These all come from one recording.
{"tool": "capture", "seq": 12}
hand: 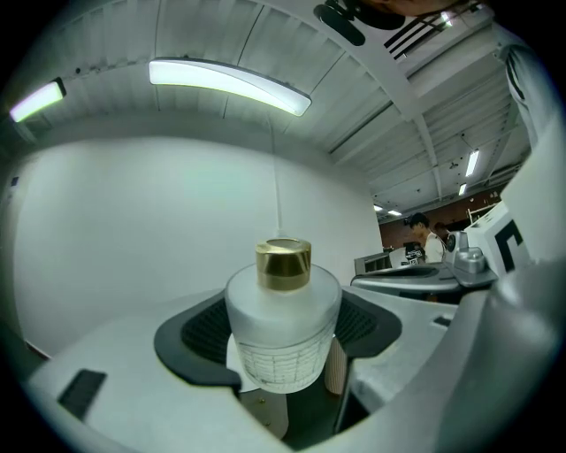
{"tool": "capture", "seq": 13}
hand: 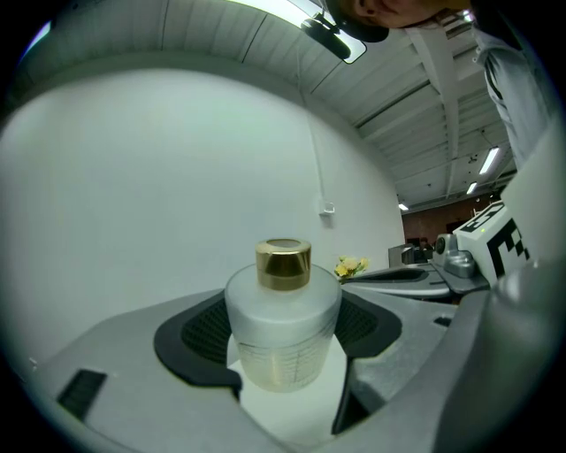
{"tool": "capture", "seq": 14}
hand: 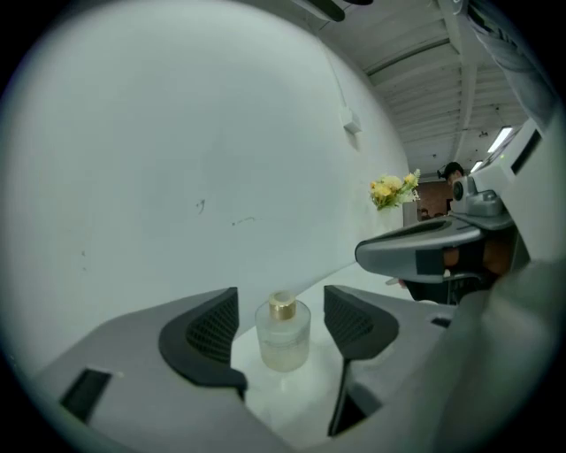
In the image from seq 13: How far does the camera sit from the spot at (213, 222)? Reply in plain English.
0.364 meters.

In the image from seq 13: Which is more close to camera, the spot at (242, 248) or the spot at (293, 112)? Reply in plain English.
Looks like the spot at (242, 248).

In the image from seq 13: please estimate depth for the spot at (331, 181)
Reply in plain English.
It's 0.702 meters away.

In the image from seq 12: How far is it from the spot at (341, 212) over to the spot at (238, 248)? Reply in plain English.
The distance is about 1.127 meters.

